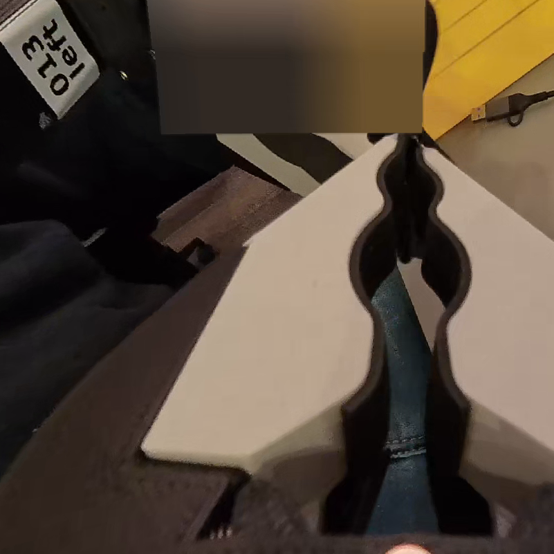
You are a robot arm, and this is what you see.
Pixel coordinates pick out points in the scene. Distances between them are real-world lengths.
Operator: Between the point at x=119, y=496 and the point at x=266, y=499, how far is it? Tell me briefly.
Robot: Approximately 0.6 inches.
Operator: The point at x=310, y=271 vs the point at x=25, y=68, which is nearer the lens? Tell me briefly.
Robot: Should be the point at x=310, y=271.
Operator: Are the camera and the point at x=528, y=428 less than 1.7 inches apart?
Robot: no
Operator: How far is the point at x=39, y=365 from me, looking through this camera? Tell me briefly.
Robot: Maybe 11.8 inches.
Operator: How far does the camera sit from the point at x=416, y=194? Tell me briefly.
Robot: Depth: 4.7 inches.
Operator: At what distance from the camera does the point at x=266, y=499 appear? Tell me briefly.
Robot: The depth is 2.5 inches.
